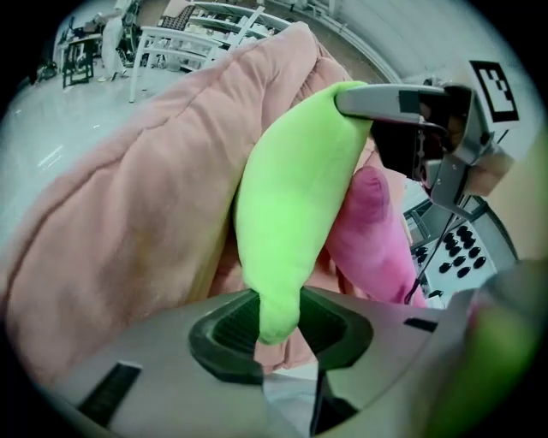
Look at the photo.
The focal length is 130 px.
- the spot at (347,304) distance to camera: 0.07 metres
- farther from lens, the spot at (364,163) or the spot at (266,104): the spot at (364,163)
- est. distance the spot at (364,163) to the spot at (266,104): 0.41 metres
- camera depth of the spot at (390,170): 0.37 metres
